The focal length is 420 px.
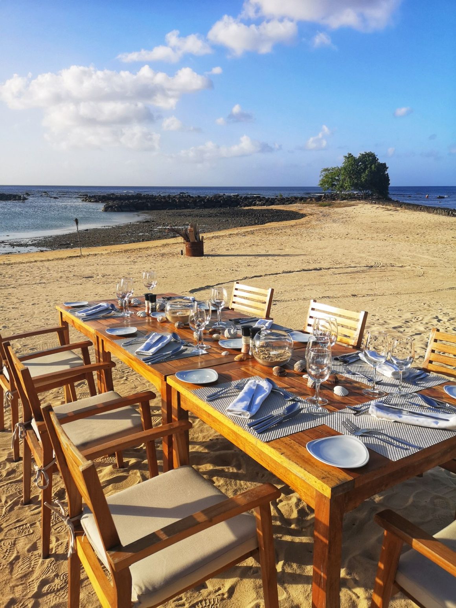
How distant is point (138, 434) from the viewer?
6.75 feet

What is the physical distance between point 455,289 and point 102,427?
747cm

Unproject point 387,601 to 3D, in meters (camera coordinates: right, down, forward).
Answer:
(0.60, 1.11, 1.59)

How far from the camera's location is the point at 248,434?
1.68 m

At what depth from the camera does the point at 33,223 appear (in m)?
28.4

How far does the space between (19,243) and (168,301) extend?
18012mm

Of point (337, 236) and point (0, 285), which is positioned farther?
point (337, 236)

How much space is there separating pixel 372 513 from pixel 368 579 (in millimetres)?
498

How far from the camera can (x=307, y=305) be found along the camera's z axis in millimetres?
7012

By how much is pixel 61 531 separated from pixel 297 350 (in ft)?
5.67

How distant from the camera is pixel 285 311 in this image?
6.68 metres

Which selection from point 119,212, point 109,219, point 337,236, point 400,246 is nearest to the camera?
point 400,246

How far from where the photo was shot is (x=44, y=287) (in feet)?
29.0

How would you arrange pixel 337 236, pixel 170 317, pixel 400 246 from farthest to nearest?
pixel 337 236 → pixel 400 246 → pixel 170 317

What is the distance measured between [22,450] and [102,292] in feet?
17.4

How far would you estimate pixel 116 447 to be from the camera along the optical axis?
200 cm

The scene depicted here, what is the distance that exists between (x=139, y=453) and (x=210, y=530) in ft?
5.21

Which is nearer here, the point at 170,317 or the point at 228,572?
the point at 228,572

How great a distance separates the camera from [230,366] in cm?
240

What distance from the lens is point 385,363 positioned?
2.30 metres

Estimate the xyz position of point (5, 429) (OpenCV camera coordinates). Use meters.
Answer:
(-1.80, 1.02, 3.44)

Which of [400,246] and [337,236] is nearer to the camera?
[400,246]

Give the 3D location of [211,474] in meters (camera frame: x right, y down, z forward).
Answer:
(-0.11, 1.16, 2.88)
